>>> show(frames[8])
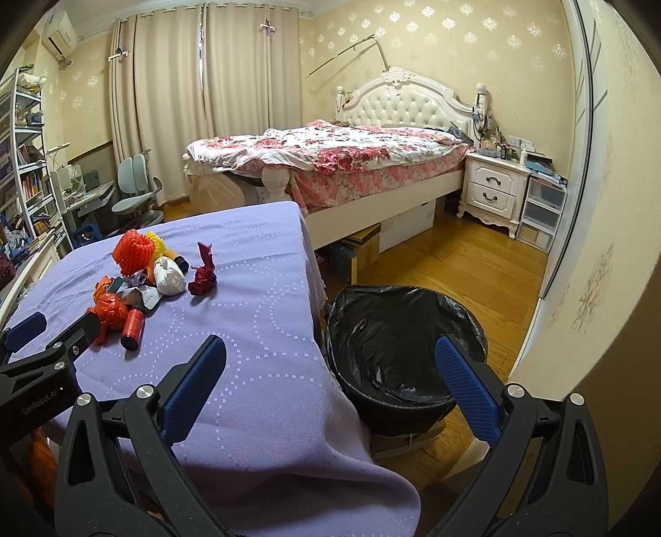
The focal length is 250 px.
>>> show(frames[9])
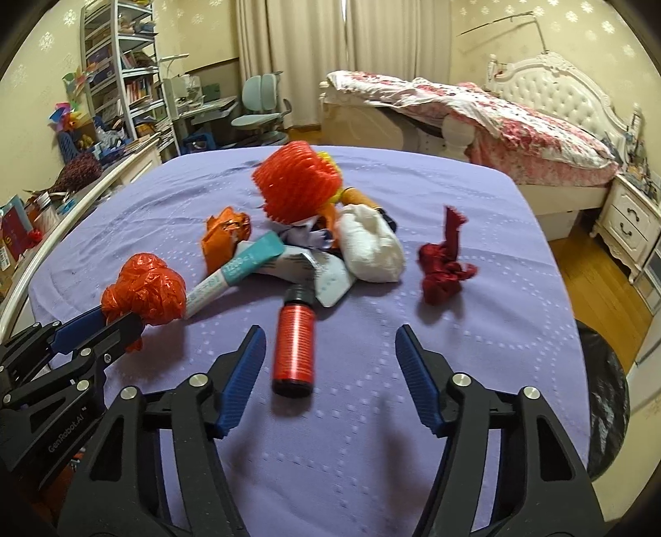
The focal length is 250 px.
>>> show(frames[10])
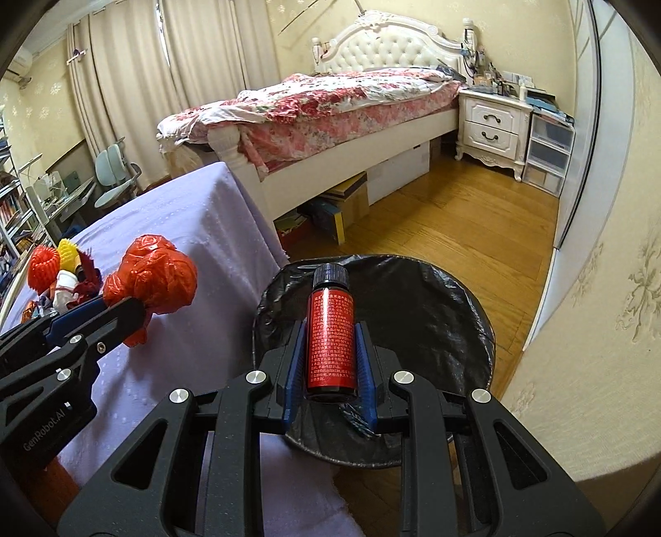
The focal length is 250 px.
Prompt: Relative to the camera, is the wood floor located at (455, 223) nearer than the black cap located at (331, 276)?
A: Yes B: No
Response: B

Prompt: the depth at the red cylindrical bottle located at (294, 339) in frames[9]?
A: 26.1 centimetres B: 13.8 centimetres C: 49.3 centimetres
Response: B

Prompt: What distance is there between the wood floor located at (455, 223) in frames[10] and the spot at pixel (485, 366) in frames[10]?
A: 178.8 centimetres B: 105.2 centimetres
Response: B

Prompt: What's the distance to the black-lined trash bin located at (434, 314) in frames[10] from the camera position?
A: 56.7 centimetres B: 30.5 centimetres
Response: B

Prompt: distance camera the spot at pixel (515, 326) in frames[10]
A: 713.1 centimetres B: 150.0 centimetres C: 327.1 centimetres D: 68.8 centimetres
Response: D

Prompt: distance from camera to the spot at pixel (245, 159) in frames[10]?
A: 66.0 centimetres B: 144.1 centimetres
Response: A

